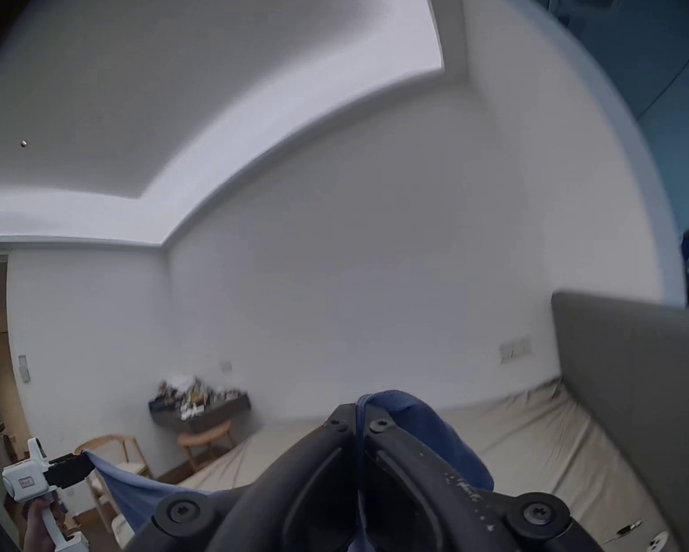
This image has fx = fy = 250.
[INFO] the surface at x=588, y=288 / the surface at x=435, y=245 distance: 805 millimetres.
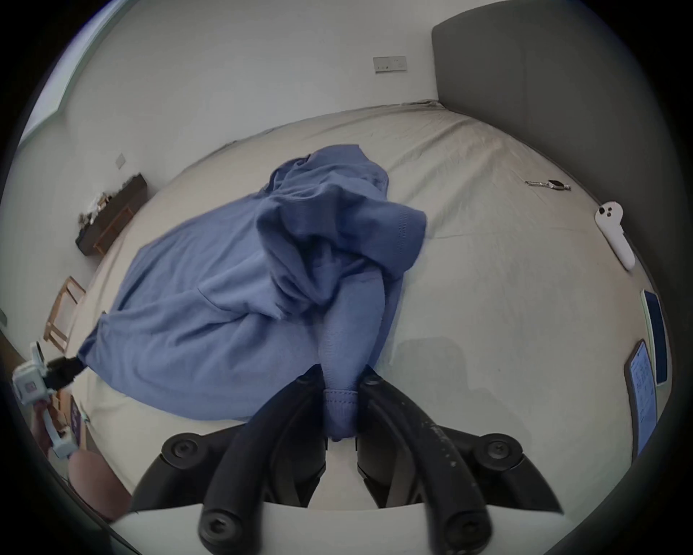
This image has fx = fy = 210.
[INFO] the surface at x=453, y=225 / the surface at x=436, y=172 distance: 134 millimetres.
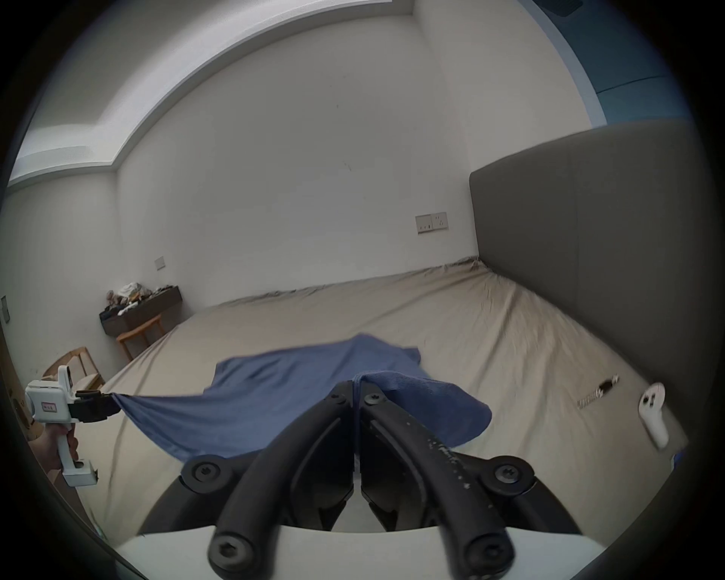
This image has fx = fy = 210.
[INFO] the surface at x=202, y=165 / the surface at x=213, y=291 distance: 937 millimetres.
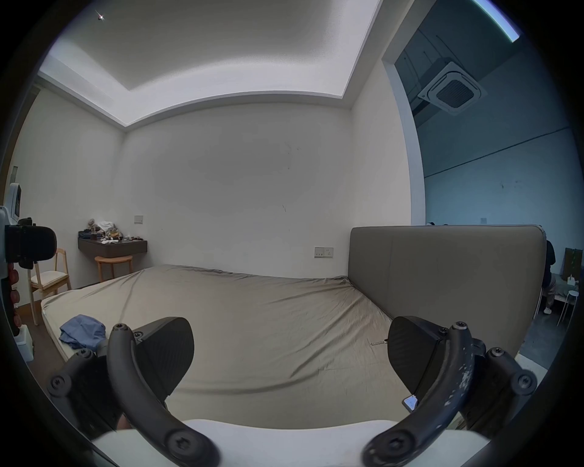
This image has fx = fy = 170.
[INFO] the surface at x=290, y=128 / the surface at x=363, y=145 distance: 755 millimetres.
